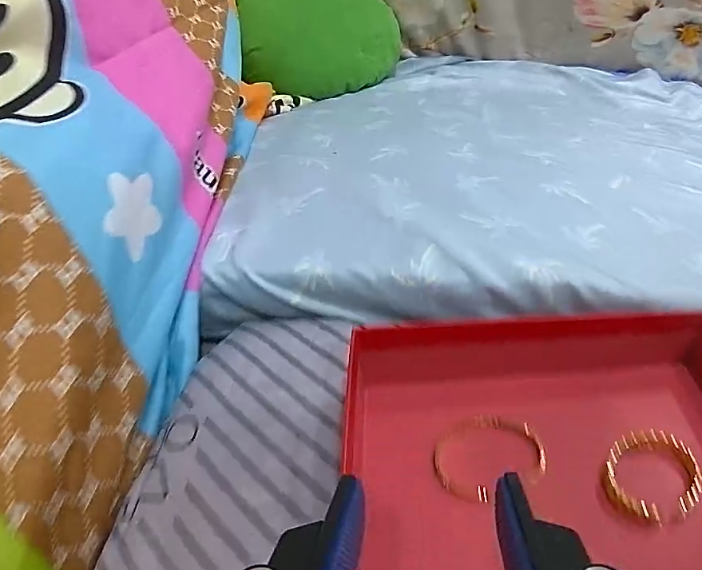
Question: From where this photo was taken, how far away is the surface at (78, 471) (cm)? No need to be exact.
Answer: 23

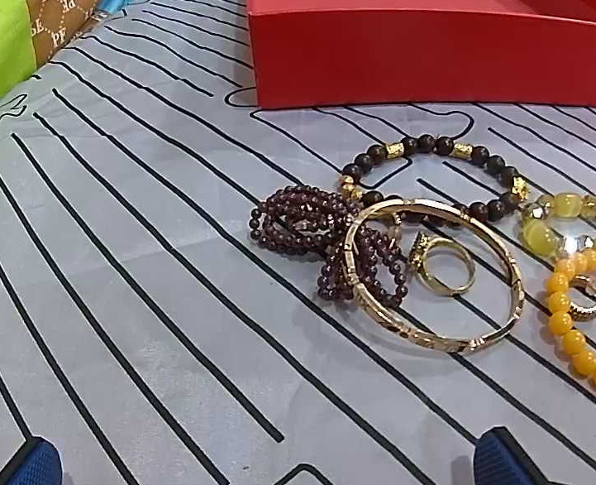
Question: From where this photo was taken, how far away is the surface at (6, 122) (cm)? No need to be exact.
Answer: 25

